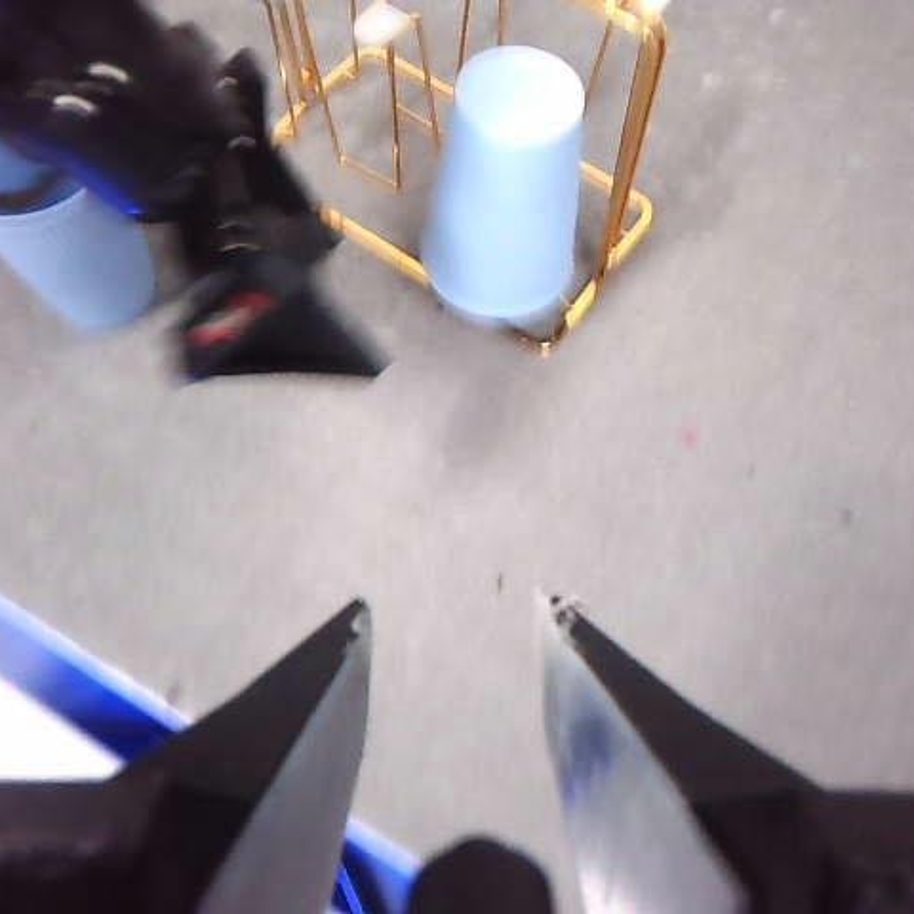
[INFO] the pale blue cup seen at column 497, row 248 est. width: 6.6 cm
[INFO] max dimension of the pale blue cup seen at column 497, row 248: 12.9 cm
